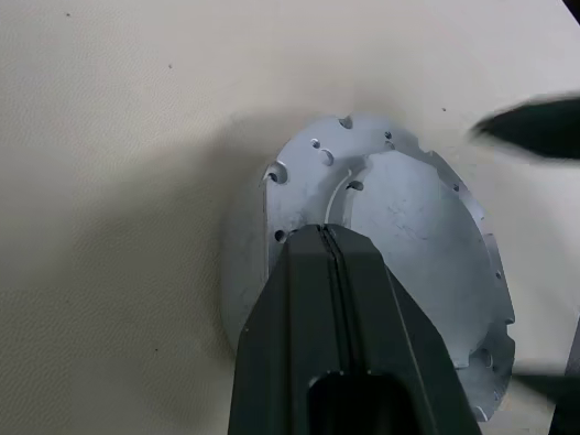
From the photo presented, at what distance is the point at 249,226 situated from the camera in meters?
0.11

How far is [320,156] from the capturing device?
4.65 inches

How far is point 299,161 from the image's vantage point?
0.11 metres

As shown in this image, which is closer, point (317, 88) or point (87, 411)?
point (87, 411)

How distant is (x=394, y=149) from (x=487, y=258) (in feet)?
0.14

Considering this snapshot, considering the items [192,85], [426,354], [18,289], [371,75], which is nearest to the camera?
[426,354]

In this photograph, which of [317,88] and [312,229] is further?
[317,88]

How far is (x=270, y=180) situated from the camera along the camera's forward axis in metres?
0.11

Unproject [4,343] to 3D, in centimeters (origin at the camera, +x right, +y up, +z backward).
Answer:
(-6.0, -2.6, -9.0)

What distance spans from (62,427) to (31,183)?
0.183 ft

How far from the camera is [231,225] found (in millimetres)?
122

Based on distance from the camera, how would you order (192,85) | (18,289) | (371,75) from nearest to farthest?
(18,289)
(192,85)
(371,75)

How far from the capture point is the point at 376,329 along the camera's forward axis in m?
0.06

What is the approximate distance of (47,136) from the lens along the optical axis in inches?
4.26

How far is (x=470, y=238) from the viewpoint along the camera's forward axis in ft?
0.44

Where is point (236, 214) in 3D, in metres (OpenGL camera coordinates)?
(-0.015, 0.001, -0.121)

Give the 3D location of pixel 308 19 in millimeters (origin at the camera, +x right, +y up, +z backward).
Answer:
(8, 85, -183)

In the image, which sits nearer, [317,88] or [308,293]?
[308,293]

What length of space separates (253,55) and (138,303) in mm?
99

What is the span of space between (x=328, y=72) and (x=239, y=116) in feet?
0.18

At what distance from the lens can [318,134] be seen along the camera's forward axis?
12.1 cm

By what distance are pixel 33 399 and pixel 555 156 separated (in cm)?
16.0

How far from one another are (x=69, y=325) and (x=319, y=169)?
0.07m
